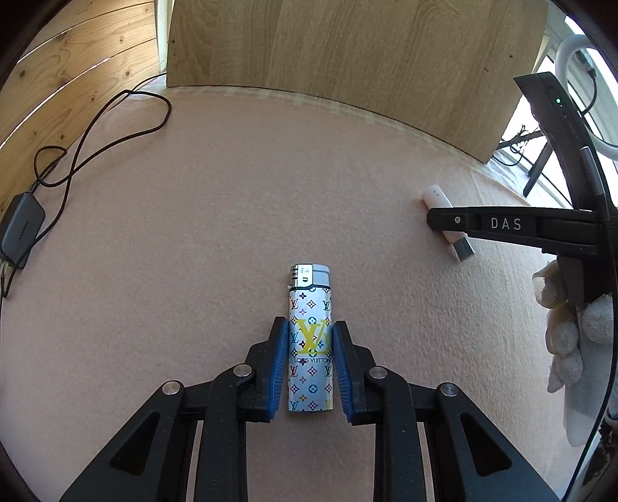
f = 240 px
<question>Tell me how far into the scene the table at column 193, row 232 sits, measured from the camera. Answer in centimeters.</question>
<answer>Approximately 14 cm.</answer>
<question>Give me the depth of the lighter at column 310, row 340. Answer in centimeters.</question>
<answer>11 cm from the camera.</answer>
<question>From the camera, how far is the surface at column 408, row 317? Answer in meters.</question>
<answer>The depth is 0.14 m.</answer>
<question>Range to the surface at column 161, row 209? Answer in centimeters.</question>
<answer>About 15 cm.</answer>
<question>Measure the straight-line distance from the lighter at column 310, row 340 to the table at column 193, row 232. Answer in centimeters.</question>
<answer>That's roughly 10 cm.</answer>
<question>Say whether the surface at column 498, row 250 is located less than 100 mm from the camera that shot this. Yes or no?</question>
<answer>no</answer>
